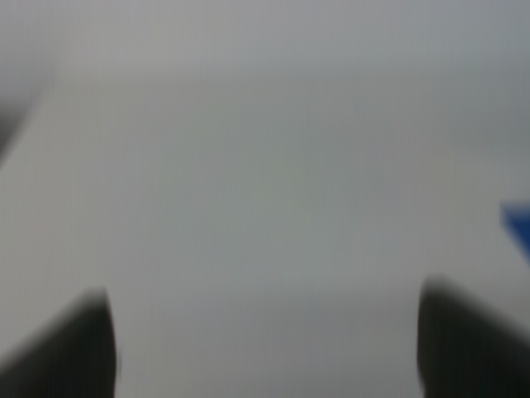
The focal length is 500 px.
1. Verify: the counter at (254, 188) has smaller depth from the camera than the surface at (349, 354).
No.
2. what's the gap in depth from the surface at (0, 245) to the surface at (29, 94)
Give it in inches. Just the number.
11.0
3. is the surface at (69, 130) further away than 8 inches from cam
Yes.
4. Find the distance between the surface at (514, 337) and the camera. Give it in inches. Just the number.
3.6
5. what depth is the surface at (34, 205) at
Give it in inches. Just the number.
15.5
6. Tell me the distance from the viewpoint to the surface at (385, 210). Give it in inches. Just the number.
15.1
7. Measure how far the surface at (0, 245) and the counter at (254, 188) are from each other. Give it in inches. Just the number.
7.6
